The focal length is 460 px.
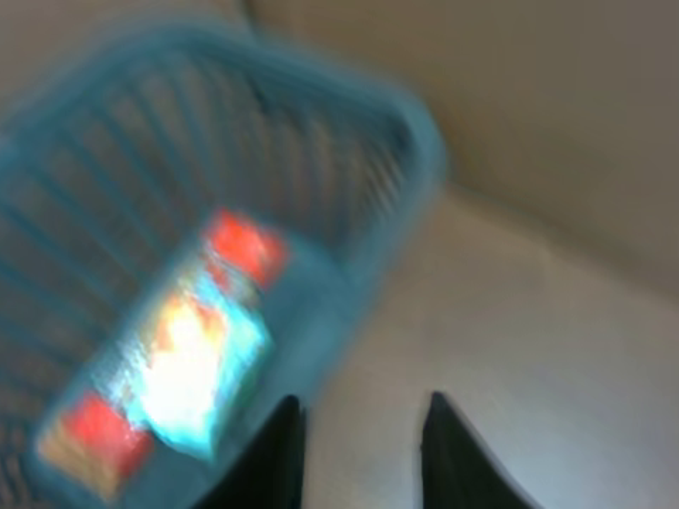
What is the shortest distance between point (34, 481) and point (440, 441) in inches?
20.52

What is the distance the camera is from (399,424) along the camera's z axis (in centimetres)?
48.9

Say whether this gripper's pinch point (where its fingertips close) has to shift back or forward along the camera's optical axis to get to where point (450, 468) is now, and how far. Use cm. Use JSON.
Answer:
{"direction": "back", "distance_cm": 3.0}

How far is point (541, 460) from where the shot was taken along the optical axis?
46.6 cm

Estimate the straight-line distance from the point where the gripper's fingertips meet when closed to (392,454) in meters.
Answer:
0.42

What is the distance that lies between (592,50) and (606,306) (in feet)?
0.99

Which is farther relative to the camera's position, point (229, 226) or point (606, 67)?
point (229, 226)

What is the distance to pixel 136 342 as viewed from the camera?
0.48m

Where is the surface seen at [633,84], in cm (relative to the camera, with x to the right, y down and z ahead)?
(26.4, -15.3, 39.9)

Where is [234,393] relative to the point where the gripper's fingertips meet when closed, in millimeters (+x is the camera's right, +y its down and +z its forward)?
(-106, 103, 358)

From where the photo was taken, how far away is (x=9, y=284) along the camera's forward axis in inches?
15.42

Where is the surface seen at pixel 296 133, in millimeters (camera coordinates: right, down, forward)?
(-40, -113, 432)

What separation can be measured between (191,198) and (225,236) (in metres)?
0.06

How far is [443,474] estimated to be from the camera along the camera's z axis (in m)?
0.07

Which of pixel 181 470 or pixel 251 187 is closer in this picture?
pixel 181 470

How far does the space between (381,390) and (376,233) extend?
27.9 centimetres

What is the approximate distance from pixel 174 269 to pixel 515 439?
1.388 ft

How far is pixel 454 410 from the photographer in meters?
0.49

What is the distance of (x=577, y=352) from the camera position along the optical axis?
1.700 feet

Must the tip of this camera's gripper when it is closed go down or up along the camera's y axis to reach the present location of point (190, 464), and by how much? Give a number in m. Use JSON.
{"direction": "down", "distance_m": 0.173}

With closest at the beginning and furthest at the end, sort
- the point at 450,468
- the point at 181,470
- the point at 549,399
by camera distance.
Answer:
the point at 450,468 < the point at 181,470 < the point at 549,399

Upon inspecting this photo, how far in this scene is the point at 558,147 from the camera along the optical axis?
49.7 cm

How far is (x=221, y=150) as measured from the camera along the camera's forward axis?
0.51m

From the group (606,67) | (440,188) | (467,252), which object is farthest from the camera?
(440,188)

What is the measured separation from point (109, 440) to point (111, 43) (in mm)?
358

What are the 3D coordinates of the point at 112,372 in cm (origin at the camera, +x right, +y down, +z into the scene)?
(-23.0, 12.0, 47.1)

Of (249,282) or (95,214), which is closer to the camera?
(95,214)
